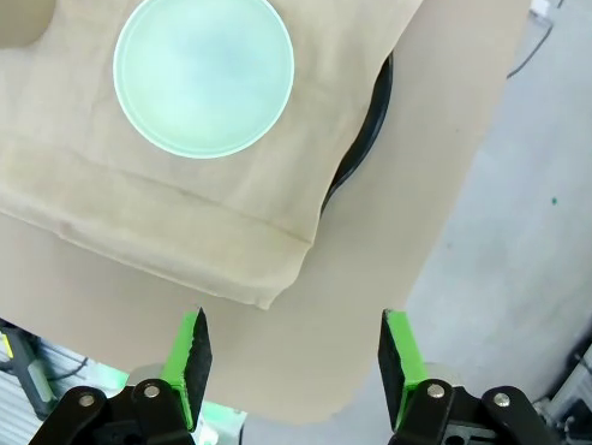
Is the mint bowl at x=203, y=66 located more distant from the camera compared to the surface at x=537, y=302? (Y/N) N
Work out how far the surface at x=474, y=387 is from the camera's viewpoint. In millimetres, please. 1577 millimetres
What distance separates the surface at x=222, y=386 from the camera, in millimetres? 405 millimetres
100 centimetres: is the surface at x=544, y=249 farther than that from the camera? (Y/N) Y
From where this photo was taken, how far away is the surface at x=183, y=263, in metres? 0.332 metres
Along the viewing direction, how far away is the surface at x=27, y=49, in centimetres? 28.9 centimetres
